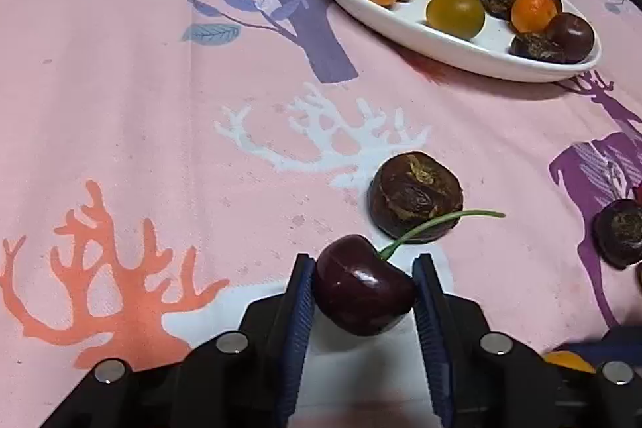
To bring the long green stem @ (442, 220) to the middle of the view, should the image content be dragged right or left?
a. left
b. right

a.

If each half of the frame held a separate inventory, which half's inventory, right or left, would contain the long green stem @ (442, 220)?
a. left
b. right

b.

